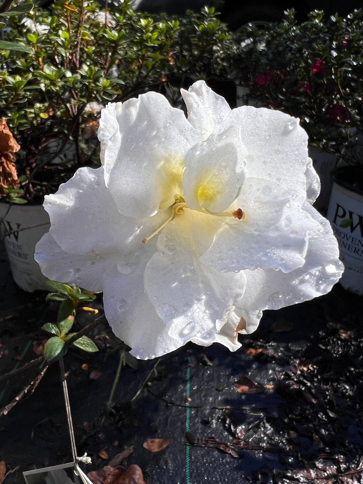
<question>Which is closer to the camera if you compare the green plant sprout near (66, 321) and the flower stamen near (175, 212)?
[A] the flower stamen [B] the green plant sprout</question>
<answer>A</answer>
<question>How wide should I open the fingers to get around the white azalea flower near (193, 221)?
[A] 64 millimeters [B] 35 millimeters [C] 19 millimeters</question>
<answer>A</answer>
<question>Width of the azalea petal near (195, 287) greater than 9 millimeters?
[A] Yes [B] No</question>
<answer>A</answer>
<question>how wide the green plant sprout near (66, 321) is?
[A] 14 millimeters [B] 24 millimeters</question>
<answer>B</answer>
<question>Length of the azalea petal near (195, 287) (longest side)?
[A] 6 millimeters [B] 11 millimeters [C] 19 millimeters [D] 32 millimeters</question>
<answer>D</answer>
